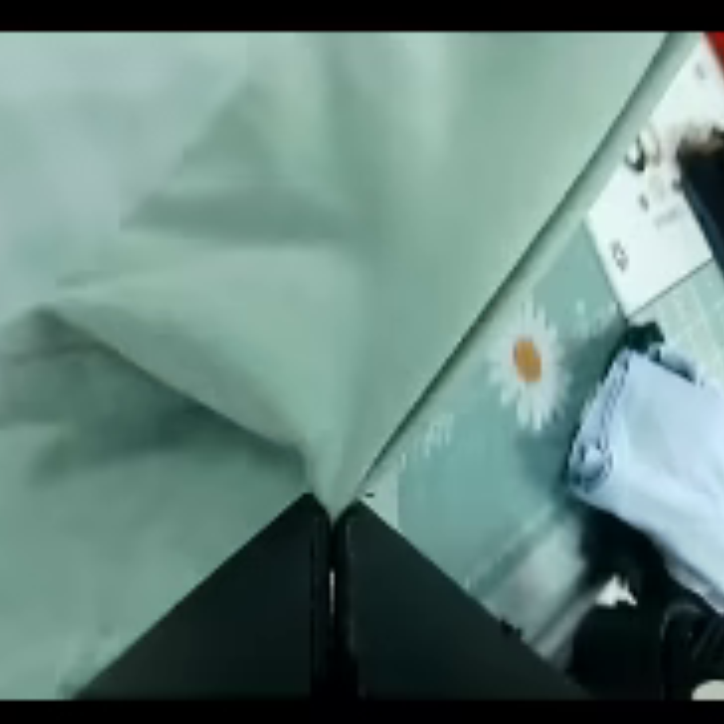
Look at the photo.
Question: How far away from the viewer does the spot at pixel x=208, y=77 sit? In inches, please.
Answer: 24.4

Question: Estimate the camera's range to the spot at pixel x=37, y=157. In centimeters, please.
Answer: 51.2

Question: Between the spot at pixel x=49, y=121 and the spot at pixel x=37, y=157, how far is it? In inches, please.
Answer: 1.0

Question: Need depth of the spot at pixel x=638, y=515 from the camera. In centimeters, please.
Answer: 75.0

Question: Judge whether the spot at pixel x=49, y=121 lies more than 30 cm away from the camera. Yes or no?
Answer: yes

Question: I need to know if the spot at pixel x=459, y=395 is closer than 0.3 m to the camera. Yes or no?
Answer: no

